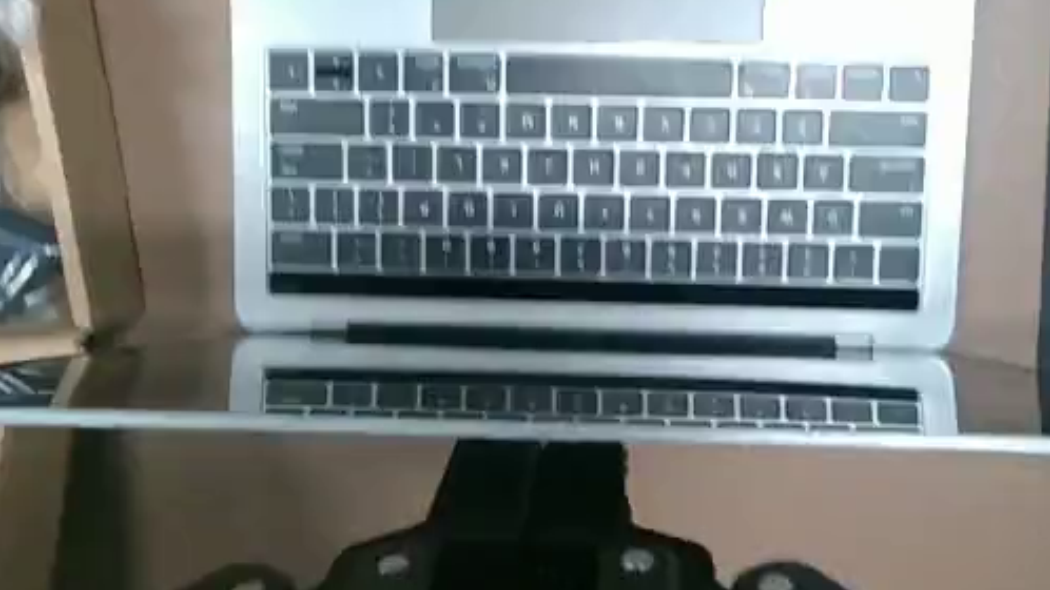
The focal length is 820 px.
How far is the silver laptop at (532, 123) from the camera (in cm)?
34.0
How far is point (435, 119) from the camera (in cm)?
33.9
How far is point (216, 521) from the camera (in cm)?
36.4
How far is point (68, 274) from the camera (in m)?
0.314
